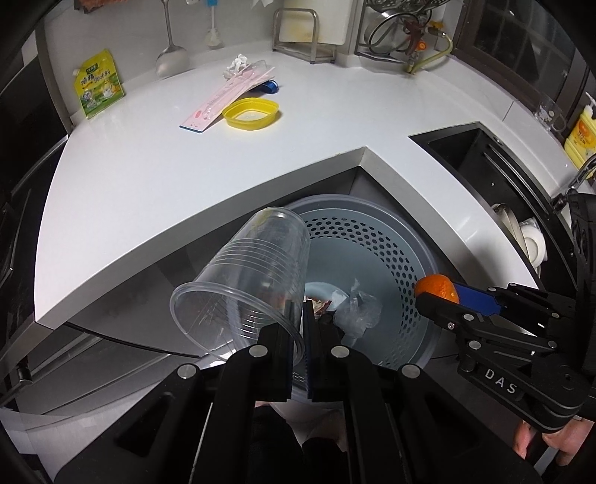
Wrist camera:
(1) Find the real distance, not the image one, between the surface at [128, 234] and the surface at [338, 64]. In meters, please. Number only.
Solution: 0.641
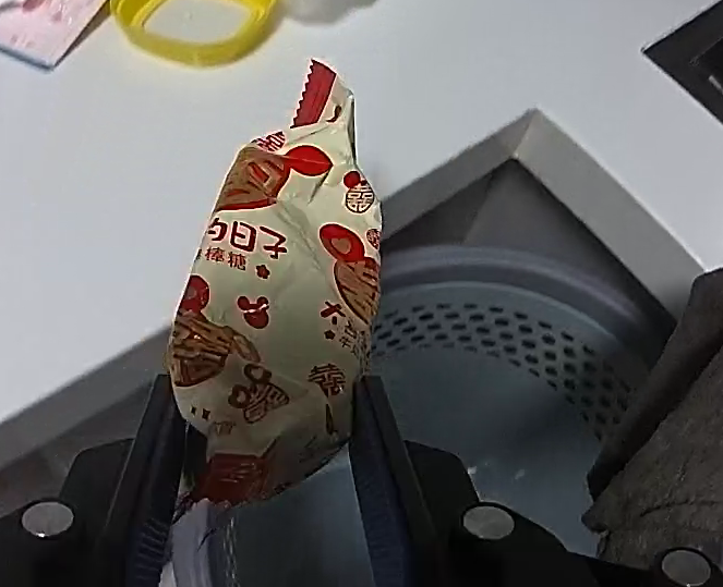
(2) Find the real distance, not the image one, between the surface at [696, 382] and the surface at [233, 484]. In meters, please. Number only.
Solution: 0.121
